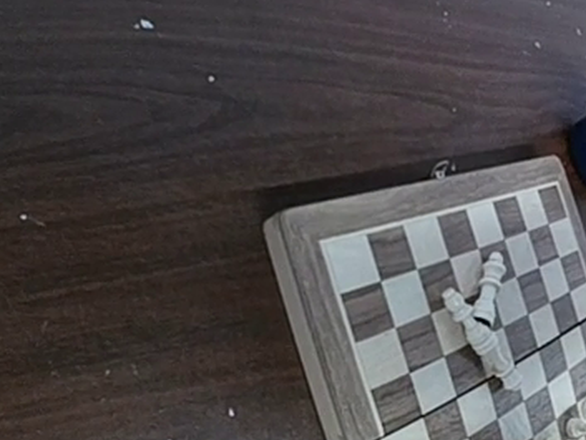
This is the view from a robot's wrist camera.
The surface at 463,322 closer than the surface at 155,424? no
Is the surface at 322,299 nearer the camera than the surface at 346,5, or is it the reverse? The surface at 322,299 is in front.
What distance is the counter near 65,110 from the camera at (mm)? I'd say 295 mm.
Measure the straight-line distance from the counter near 65,110 to the surface at 322,299. (in mm) Best guess: 180 mm.
Depth to the surface at 276,354, please. (in mm) Maybe 320 mm.
how far apart the surface at 276,354 and the surface at 346,5
(in mm) It's about 267 mm.
Is the surface at 95,268 more than 700 mm from where the picture was taken? no
Please give distance of the surface at 155,424 from the surface at 463,322. (in mm) Somewhere around 201 mm.
